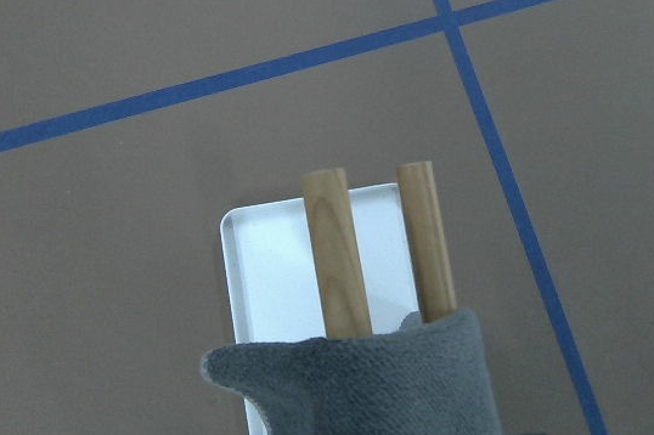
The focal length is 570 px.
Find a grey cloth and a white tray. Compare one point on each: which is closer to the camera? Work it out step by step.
Grey cloth: at (410, 385), depth ≈ 17.6 cm
White tray: at (266, 248), depth ≈ 30.4 cm
Comparison: 17.6 < 30.4
Answer: grey cloth
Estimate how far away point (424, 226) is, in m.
0.216
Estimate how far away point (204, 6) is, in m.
0.320
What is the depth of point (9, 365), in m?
0.272
